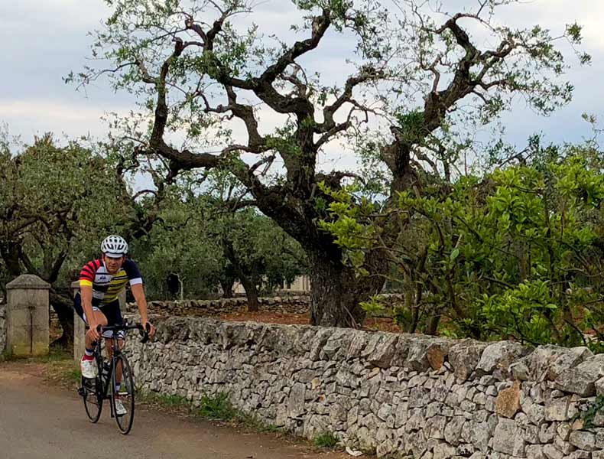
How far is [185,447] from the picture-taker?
10.1m

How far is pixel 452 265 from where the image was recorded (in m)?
9.73

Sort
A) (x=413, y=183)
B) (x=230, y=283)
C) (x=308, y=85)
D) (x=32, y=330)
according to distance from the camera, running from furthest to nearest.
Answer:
(x=230, y=283) → (x=32, y=330) → (x=308, y=85) → (x=413, y=183)

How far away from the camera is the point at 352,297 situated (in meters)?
17.0

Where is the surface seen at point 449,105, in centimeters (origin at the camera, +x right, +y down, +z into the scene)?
(262, -218, 1605)

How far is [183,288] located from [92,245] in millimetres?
22884

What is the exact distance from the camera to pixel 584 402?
667 cm

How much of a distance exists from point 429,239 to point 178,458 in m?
3.73

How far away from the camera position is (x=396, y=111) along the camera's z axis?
15.3m

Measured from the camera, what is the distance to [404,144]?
1478cm

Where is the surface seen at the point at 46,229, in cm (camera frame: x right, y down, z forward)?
(-599, -1, 2125)

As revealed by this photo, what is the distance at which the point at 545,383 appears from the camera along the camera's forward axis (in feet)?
23.3

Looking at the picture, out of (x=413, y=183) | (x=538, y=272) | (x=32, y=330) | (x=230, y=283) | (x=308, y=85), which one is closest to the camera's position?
(x=538, y=272)

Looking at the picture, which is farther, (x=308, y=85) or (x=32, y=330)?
(x=32, y=330)

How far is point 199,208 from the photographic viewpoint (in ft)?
57.5

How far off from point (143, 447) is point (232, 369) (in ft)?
7.86

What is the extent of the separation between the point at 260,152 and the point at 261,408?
5.52m

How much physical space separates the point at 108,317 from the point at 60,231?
10.4 meters

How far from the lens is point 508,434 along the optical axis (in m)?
7.43

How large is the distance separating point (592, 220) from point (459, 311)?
1.81 metres

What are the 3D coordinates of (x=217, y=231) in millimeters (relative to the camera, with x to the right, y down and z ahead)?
(-2063, 47, 22141)

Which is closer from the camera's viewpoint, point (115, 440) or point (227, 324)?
point (115, 440)

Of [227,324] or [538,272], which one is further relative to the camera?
[227,324]
